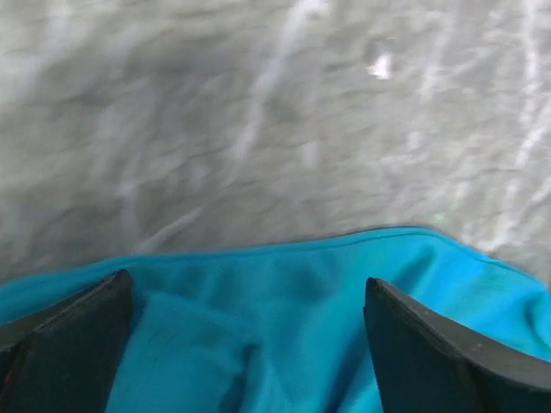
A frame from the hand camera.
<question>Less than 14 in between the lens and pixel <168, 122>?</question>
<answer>yep</answer>
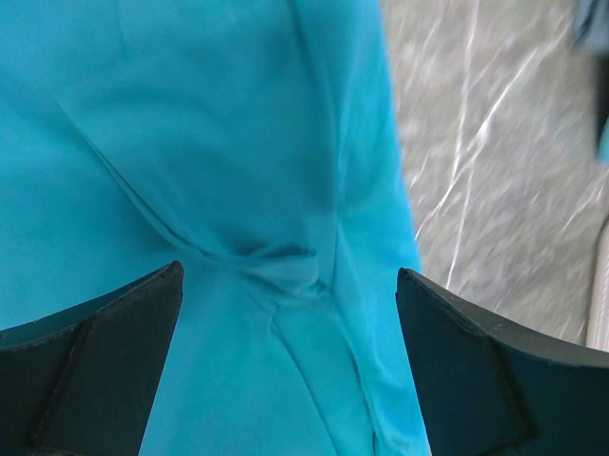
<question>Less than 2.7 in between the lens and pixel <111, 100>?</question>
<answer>nope</answer>
